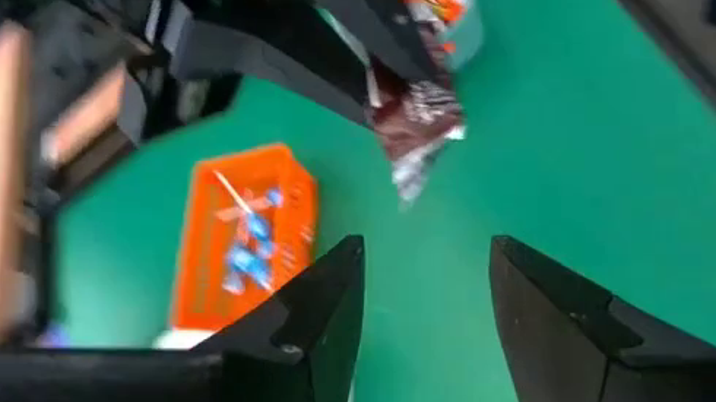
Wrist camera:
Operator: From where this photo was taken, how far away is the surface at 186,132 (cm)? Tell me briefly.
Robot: 58.6 cm from the camera.
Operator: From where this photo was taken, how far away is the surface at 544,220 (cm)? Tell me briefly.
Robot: 32.4 cm from the camera.
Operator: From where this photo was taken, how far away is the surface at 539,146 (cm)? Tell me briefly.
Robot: 34.0 cm from the camera.
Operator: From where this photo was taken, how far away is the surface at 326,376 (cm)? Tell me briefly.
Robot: 6.7 cm from the camera.
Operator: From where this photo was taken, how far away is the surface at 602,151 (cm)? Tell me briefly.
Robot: 31.5 cm from the camera.
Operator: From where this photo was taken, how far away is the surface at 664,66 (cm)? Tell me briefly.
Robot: 30.8 cm from the camera.
